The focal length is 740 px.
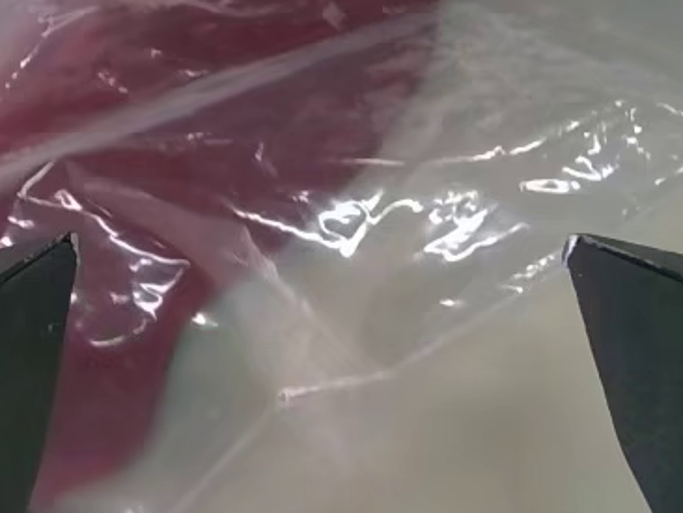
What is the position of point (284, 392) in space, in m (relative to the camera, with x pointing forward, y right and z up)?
(0.151, -0.012, -0.028)

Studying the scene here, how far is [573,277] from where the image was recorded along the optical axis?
10.7cm

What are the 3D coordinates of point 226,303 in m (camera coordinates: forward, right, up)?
(0.152, -0.024, -0.010)

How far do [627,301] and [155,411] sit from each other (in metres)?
0.094

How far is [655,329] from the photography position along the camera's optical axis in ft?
0.288

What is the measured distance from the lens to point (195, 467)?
5.90 inches

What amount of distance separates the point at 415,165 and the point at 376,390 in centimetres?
5.1

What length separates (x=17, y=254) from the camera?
85 mm

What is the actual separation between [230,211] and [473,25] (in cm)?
8.7

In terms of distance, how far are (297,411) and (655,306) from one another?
0.262ft

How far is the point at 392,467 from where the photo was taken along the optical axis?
0.139 m

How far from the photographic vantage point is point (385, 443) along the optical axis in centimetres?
14.1

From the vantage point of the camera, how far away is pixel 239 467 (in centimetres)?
14.8

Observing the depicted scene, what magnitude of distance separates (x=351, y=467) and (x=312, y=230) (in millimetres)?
50

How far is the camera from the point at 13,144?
0.145m

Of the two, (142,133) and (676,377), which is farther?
(142,133)

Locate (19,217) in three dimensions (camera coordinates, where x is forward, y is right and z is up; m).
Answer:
(0.134, -0.061, 0.007)

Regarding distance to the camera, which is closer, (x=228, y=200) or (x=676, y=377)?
(x=676, y=377)

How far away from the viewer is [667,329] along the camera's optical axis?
8.6 cm
